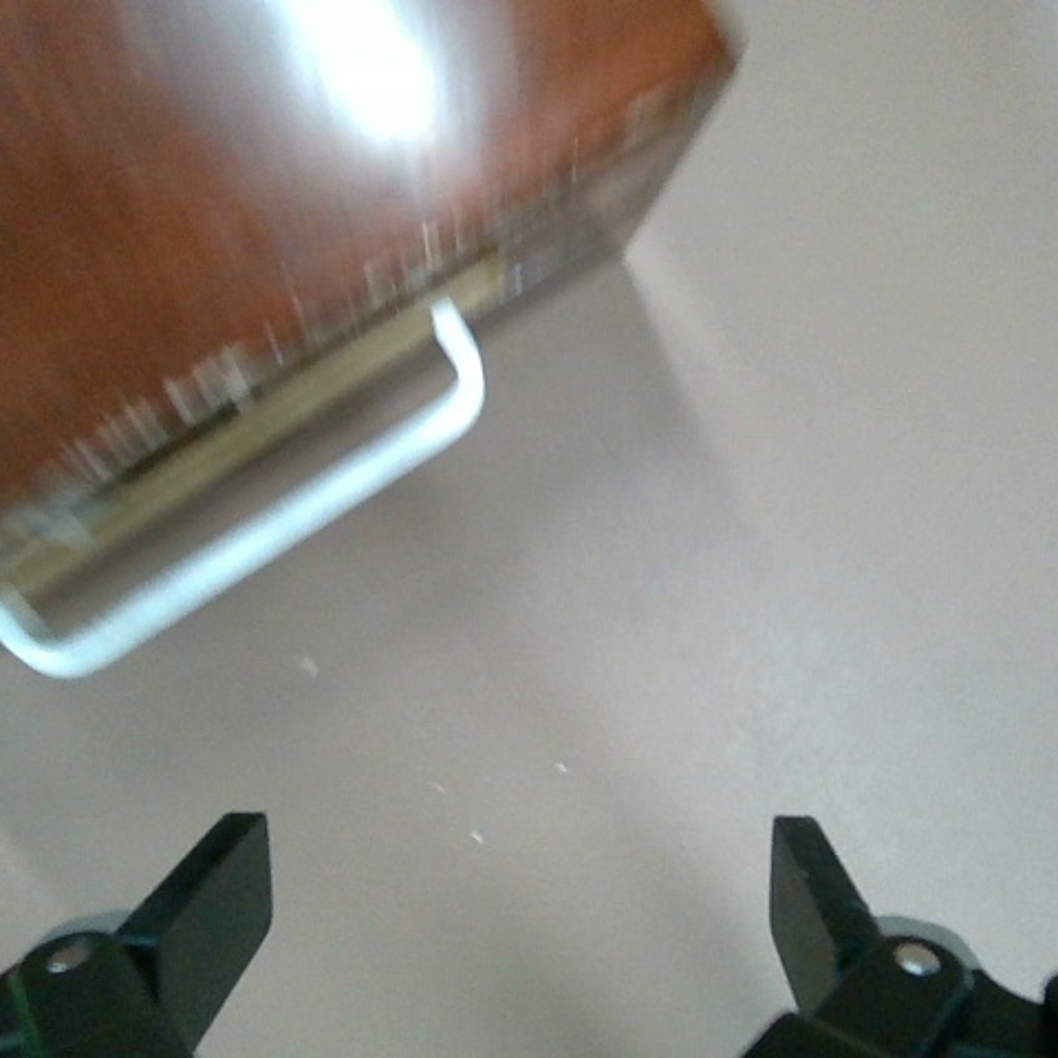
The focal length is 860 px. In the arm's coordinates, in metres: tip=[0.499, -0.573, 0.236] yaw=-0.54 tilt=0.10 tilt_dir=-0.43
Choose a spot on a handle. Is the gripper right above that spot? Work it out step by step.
Handle: pixel (378, 463)
Where the gripper would land: (502, 628)
Gap right in the picture ~ -0.041 m
Gap up in the picture ~ 0.078 m
Picture right, in the arm's axes = (cos(yaw), sin(yaw)) = (cos(-0.54), sin(-0.54)) = (0.858, -0.514)
Picture up, in the arm's axes = (-sin(yaw), cos(yaw)) = (0.514, 0.858)
Move = gap right * picture right + gap up * picture up = -0.041 * (0.858, -0.514) + 0.078 * (0.514, 0.858) = (0.005, 0.088) m
New position = tip + move = (0.499, -0.573) + (0.005, 0.088) = (0.504, -0.485) m
Distance to move = sqrt(0.005**2 + 0.088**2) = 0.088 m
Lined up (within 0.02 m)? 0.088 >= 0.02, so no
